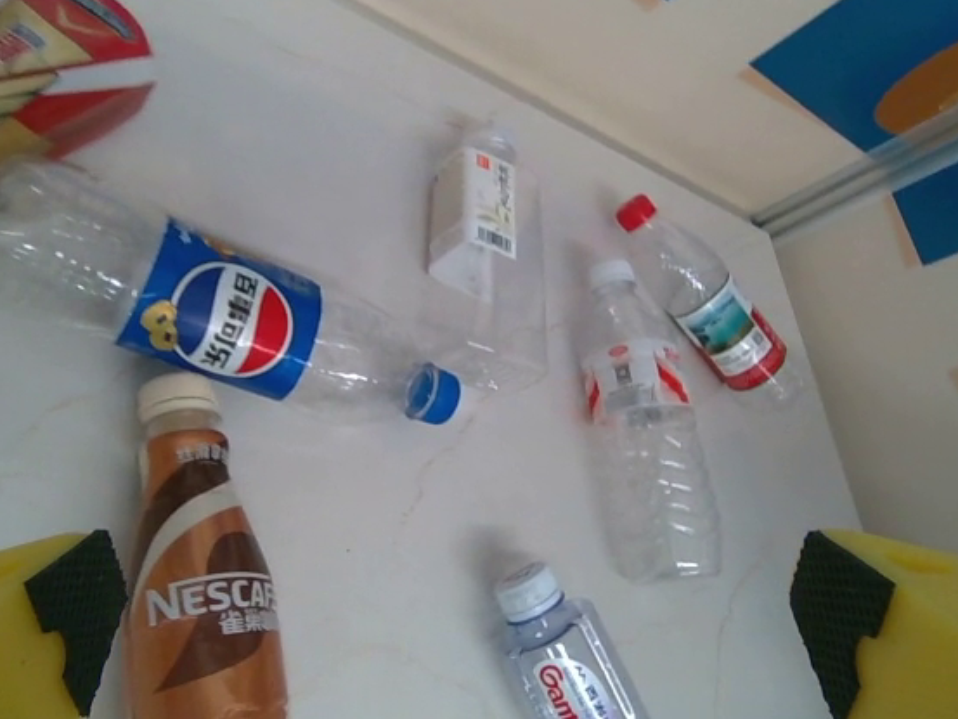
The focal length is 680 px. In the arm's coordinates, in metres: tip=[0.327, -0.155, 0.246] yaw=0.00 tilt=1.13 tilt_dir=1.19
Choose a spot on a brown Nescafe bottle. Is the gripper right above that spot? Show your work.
Brown Nescafe bottle: at (203, 643)
Going straight down, the gripper lands at: (69, 666)
Offset right in the image ≈ 0.028 m
Offset up in the image ≈ 0.005 m
Image right, in the arm's axes = (cos(yaw), sin(yaw)) = (cos(0.00), sin(0.00)) = (1.000, 0.000)
Image up, in the arm's axes = (-sin(yaw), cos(yaw)) = (0.000, 1.000)
Move = offset right × image right + offset up × image up = 0.028 × (1.000, 0.000) + 0.005 × (0.000, 1.000) = (0.028, 0.005) m
New position = tip + move = (0.327, -0.155) + (0.028, 0.005) = (0.355, -0.150) m
Length of the move = √(0.028² + 0.005²) = 0.028 m
Lined up (within 0.02 m)? 0.028 ≥ 0.02, so no
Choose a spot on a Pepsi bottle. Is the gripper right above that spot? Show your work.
Pepsi bottle: at (61, 245)
Going straight down, the gripper lands at: (69, 666)
Offset right in the image ≈ -0.051 m
Offset up in the image ≈ 0.137 m
Image right, in the arm's axes = (cos(yaw), sin(yaw)) = (cos(0.00), sin(0.00)) = (1.000, 0.000)
Image up, in the arm's axes = (-sin(yaw), cos(yaw)) = (0.000, 1.000)
Move = offset right × image right + offset up × image up = -0.051 × (1.000, 0.000) + 0.137 × (0.000, 1.000) = (-0.051, 0.137) m
New position = tip + move = (0.327, -0.155) + (-0.051, 0.137) = (0.276, -0.018) m
Length of the move = √((-0.051)² + 0.137²) = 0.146 m
Lined up (within 0.02 m)? 0.146 ≥ 0.02, so no
